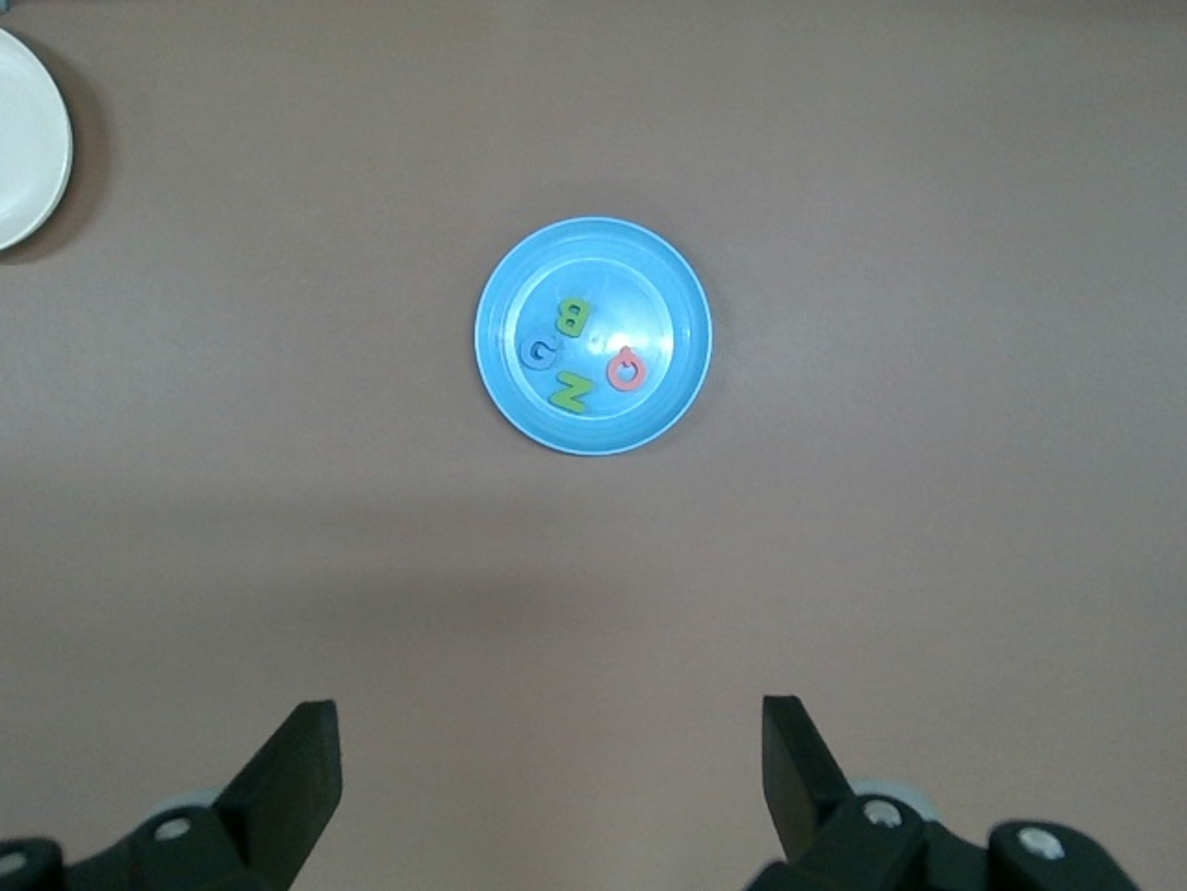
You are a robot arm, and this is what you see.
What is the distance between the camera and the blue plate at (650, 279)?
61.2 cm

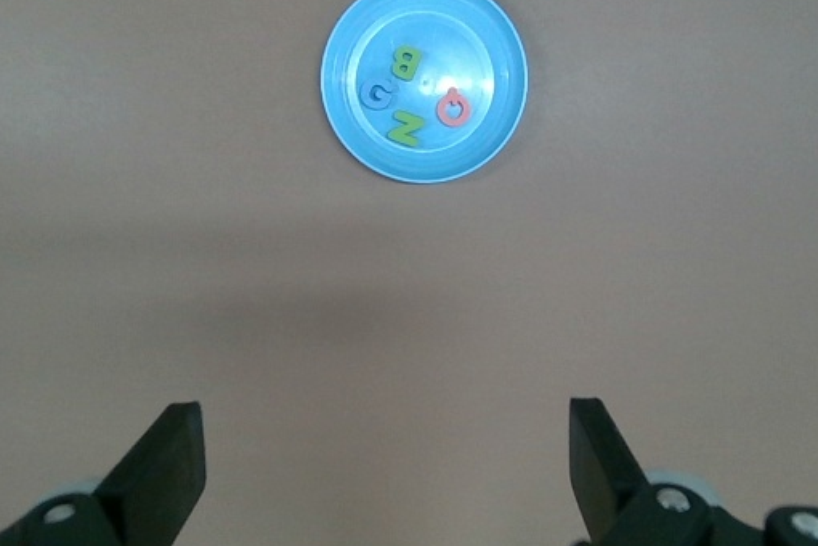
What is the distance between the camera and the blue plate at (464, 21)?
60.5 cm

